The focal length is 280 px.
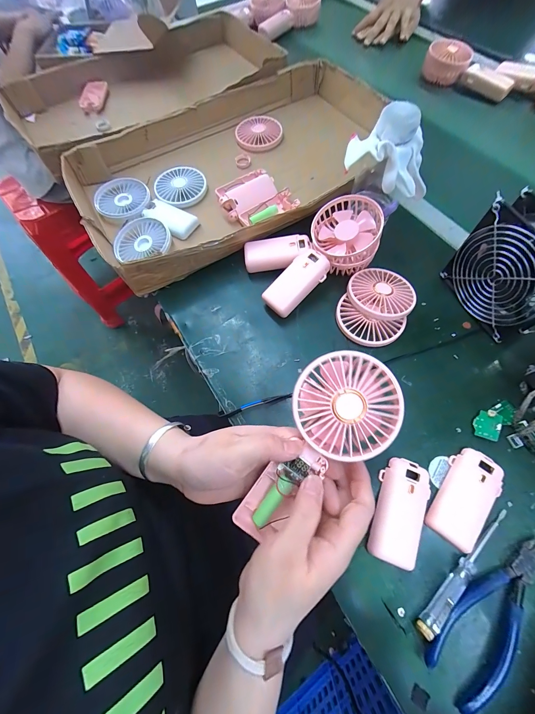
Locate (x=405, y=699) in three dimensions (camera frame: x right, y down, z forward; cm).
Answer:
(11.5, 28.7, 23.2)

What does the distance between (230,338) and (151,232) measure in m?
0.22

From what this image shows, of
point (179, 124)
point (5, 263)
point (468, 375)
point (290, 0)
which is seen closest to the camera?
point (468, 375)

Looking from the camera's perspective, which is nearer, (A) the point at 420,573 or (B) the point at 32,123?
(A) the point at 420,573

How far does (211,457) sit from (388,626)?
225mm

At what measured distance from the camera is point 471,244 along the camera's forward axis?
0.33m

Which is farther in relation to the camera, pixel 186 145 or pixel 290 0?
pixel 290 0

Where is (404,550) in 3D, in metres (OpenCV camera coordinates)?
(0.128, 0.181, 0.260)

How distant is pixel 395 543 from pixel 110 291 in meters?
1.11

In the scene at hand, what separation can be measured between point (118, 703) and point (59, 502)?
0.12 metres

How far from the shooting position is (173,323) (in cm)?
37.8

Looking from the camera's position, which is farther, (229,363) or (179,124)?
(179,124)

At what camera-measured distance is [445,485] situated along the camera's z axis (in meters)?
0.29

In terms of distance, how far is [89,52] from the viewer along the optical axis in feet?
1.83

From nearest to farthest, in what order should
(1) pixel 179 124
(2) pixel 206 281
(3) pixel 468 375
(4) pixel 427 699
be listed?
(4) pixel 427 699 → (3) pixel 468 375 → (2) pixel 206 281 → (1) pixel 179 124

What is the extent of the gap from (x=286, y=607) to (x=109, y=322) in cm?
122.3

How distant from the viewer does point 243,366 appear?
0.36 metres

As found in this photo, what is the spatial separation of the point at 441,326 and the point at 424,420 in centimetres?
13.2

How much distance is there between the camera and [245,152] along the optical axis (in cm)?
49.8

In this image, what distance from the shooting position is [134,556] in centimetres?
21.7

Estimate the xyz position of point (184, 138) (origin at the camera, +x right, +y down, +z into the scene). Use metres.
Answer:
(-0.153, -0.403, 0.512)

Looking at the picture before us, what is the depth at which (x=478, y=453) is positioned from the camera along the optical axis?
11.52 inches

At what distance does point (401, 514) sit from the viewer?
0.27 meters
